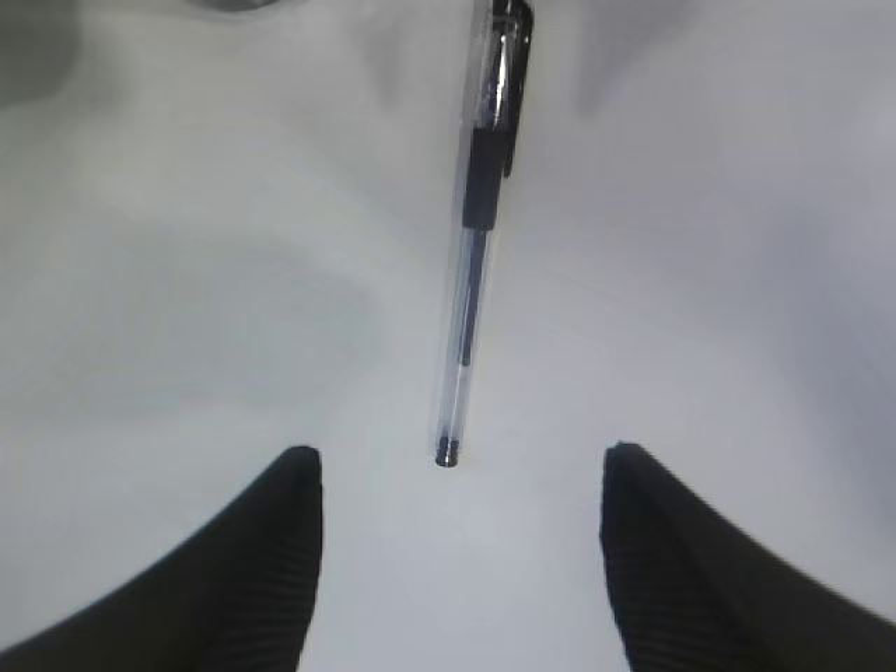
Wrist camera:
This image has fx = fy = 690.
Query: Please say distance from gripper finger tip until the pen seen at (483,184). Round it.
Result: That's about 11 centimeters.
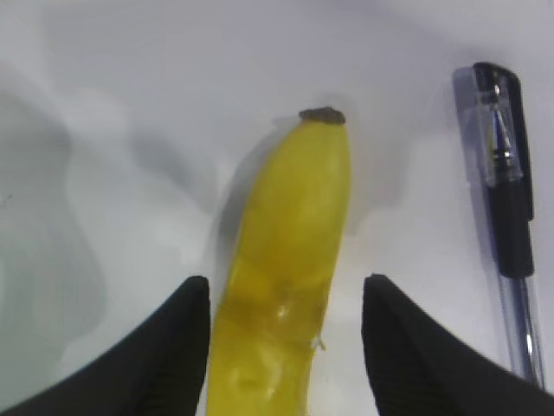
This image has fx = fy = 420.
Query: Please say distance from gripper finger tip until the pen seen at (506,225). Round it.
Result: That's about 8 centimeters.
